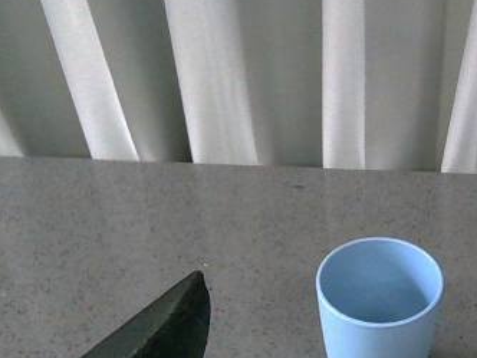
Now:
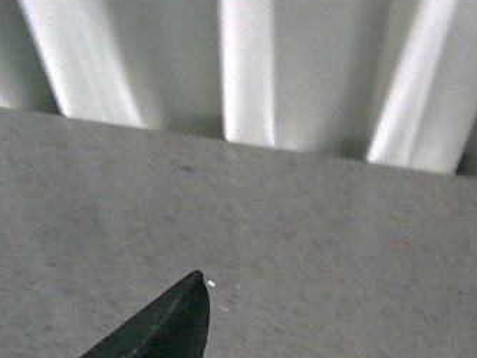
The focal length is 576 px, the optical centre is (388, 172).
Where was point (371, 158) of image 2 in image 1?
[444, 169]
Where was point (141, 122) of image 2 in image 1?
[258, 160]
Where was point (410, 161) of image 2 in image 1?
[476, 168]
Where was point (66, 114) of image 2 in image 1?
[198, 163]
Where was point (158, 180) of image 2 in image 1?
[277, 196]
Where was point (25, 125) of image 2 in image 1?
[168, 171]
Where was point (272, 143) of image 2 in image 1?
[363, 166]
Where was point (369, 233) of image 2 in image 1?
[454, 216]
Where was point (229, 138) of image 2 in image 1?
[327, 166]
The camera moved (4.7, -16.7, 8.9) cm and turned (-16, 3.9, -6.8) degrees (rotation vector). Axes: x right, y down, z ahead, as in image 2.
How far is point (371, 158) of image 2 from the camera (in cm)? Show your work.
In image 1: (444, 169)
Lens distortion: small
Corrected for the turn = (444, 169) rotated by (16, -3.9, 6.8) degrees = (416, 9)
Shift in y = 9 − 158 = -149 px
Pixels from centre = 9 − 172 = -163 px
Depth = (focal length × move down − pixels from centre × move ahead) ÷ shift = (576 × (-16.7) − (-163) × 8.9) ÷ (-149) = (-9619.2 − (-1450.7)) ÷ (-149) = -8168.5 ÷ (-149) = 54.8 cm
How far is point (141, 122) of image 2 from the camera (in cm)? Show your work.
In image 1: (258, 160)
Lens distortion: small
Corrected for the turn = (258, 160) rotated by (16, -3.9, 6.8) degrees = (221, -27)
Shift in y = -27 − 122 = -149 px
Pixels from centre = -27 − 172 = -199 px
Depth = (focal length × move down − pixels from centre × move ahead) ÷ shift = (576 × (-16.7) − (-199) × 8.9) ÷ (-149) = (-9619.2 − (-1771.1)) ÷ (-149) = -7848.1 ÷ (-149) = 52.7 cm
